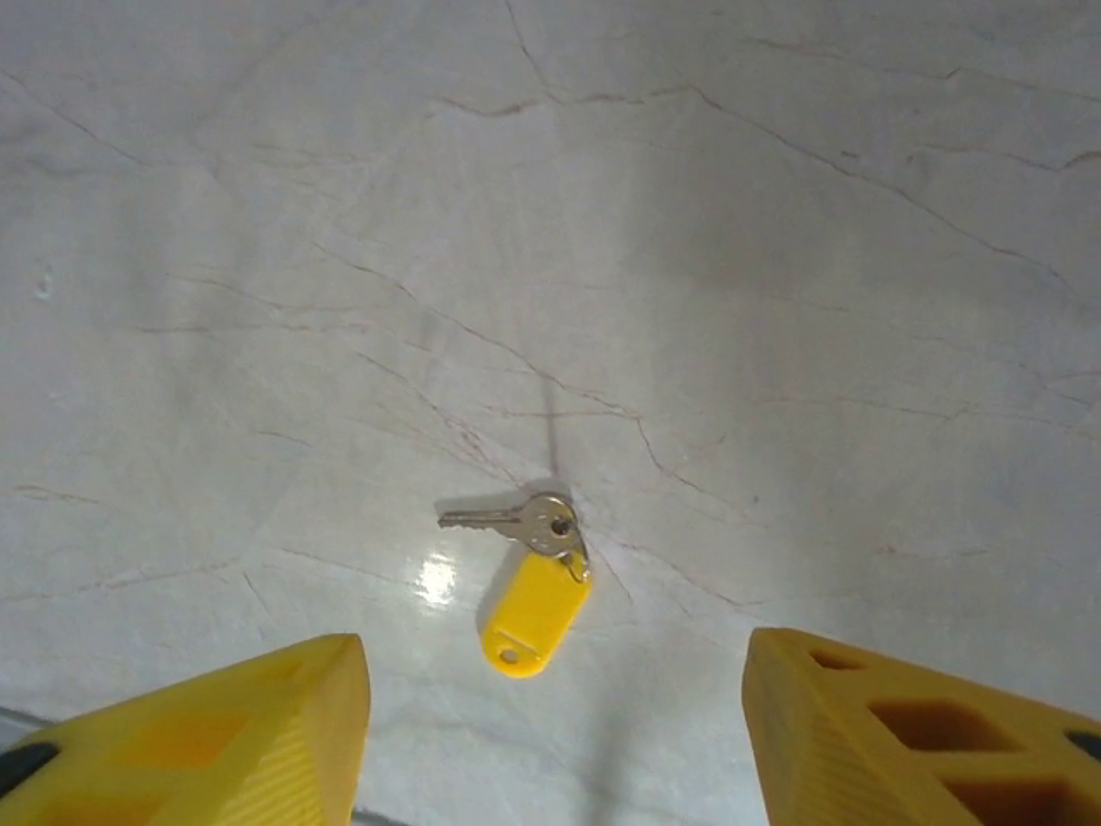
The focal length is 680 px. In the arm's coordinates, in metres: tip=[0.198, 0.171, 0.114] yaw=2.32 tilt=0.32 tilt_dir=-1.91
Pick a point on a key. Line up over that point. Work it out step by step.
Key: pixel (539, 594)
Spot straight below the gripper: (606, 473)
Gap right in the picture: about -0.019 m
Gap up in the picture: about -0.038 m
Picture right, in the arm's axes = (cos(yaw), sin(yaw)) = (cos(2.32), sin(2.32)) = (-0.681, 0.732)
Picture up, in the arm's axes = (-sin(yaw), cos(yaw)) = (-0.732, -0.681)
Move = gap right * picture right + gap up * picture up = -0.019 * (-0.681, 0.732) + (-0.038) * (-0.732, -0.681) = (0.041, 0.012) m
New position = tip + move = (0.198, 0.171) + (0.041, 0.012) = (0.239, 0.183) m
Distance to move = sqrt(0.041^2 + 0.012^2) = 0.043 m
Already lined up (within 0.02 m)? 0.043 >= 0.02, so no
